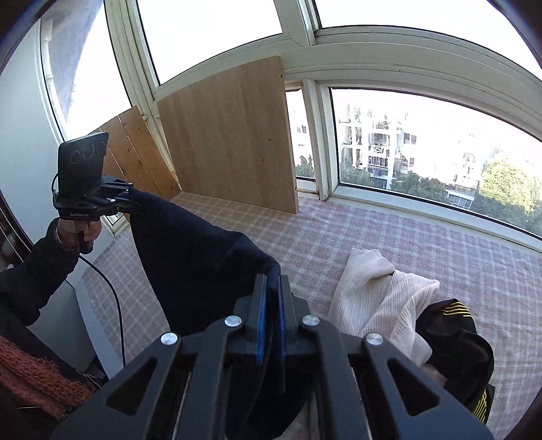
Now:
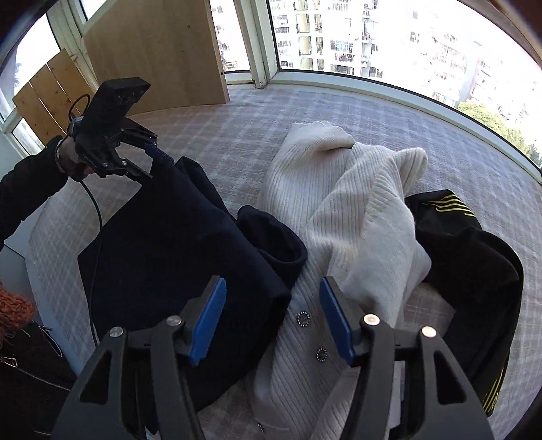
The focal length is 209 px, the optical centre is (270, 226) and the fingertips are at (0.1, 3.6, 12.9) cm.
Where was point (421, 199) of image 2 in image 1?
[434, 308]
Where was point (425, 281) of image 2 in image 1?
[428, 362]
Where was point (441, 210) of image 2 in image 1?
[447, 313]
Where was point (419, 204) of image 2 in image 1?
[432, 311]
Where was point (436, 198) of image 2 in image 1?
[445, 305]
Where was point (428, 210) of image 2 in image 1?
[438, 315]
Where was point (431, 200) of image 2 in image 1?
[440, 308]
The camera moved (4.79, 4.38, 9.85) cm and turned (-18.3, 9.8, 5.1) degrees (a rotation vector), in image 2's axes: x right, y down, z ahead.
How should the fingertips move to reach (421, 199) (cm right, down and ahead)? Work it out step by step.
In image 1: (434, 308)
Lens distortion: too large to triangulate
Depth: about 21.4 cm
Right of the camera: about 19.3 cm
Down from the camera: about -3.4 cm
From the fingertips = (right, down, depth) - fingertips = (19.3, -3.4, 21.4) - (0.1, 3.6, 12.9) = (19.2, -7.0, 8.5) cm
Between the fingers? no
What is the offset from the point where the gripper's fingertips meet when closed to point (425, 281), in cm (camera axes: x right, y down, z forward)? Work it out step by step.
In image 1: (428, 362)
Lens distortion: too large to triangulate
Depth: about 17.6 cm
Right of the camera: about 17.0 cm
Down from the camera: about 6.0 cm
From the fingertips = (right, down, depth) - fingertips = (17.0, 6.0, 17.6) - (0.1, 3.6, 12.9) = (16.9, 2.4, 4.7) cm
Between the fingers? no
